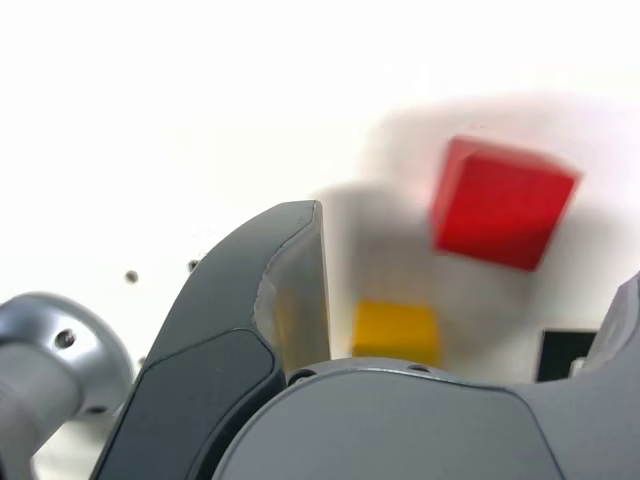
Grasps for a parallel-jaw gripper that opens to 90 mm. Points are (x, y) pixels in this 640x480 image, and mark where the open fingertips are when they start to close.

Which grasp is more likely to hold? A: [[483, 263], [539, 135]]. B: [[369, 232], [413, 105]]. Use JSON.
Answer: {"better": "A", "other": "misses"}

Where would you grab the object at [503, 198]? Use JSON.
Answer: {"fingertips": [[414, 182], [568, 215]]}

